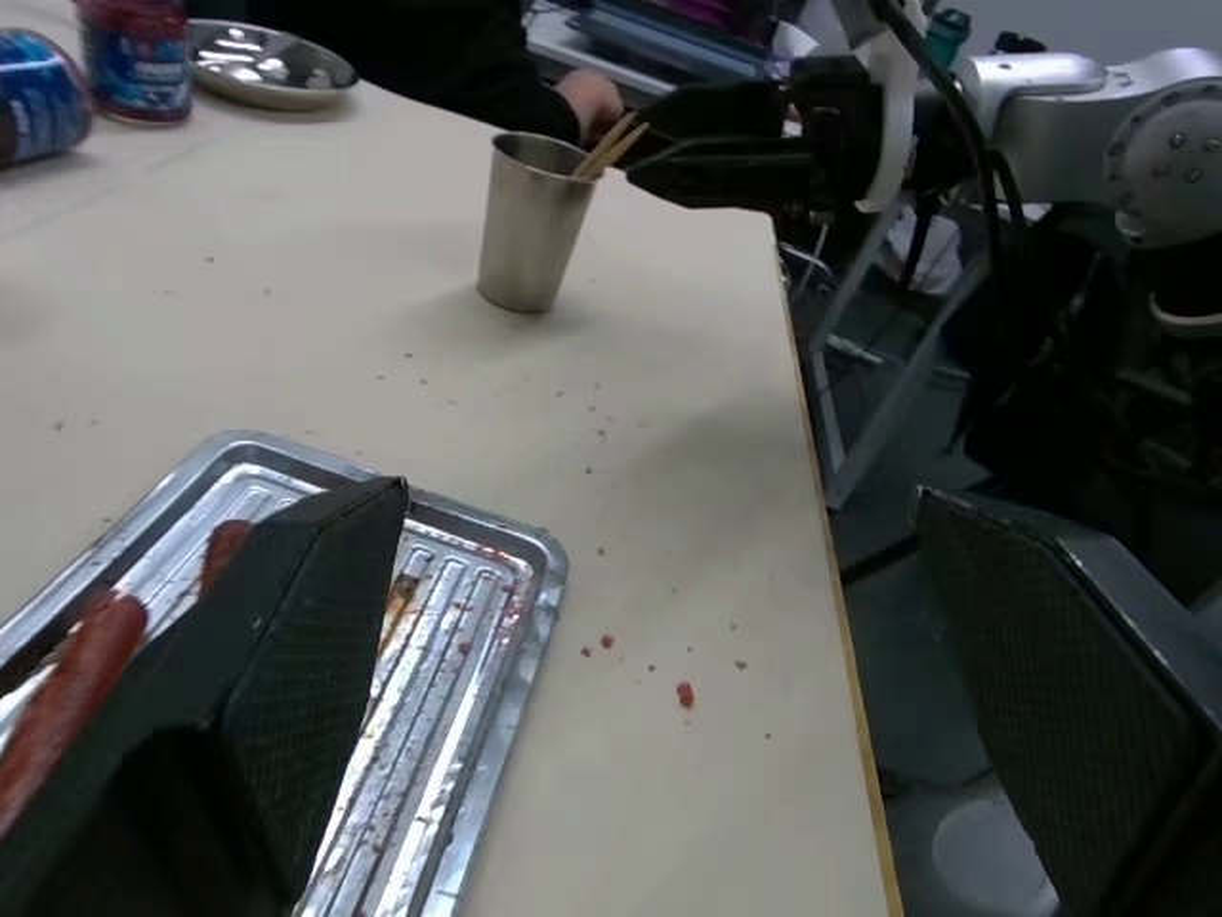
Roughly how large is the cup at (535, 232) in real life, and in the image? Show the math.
Actual size ~ 10.2 cm
Edge pixels: (527, 311), (546, 138)
Size in pixels = sqrt((546 - 527)**2 + (311 - 138)**2) = 174 px
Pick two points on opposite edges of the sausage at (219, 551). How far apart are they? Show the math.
Actual size ~ 2.4 cm
Edge pixels: (200, 583), (238, 521)
Size in pixels = sqrt((238 - 200)**2 + (583 - 521)**2) = 73 px
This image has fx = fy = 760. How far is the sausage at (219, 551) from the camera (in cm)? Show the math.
Depth = focal length * actual size / size in pixels = 760 * 2.4 / 73 = 25.0 cm
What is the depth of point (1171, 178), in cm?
30.2
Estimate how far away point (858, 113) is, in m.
0.30
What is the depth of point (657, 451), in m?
0.36
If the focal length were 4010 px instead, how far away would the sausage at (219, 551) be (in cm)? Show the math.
Depth = focal length * actual size / size in pixels = 4010 * 2.4 / 73 = 131.8 cm
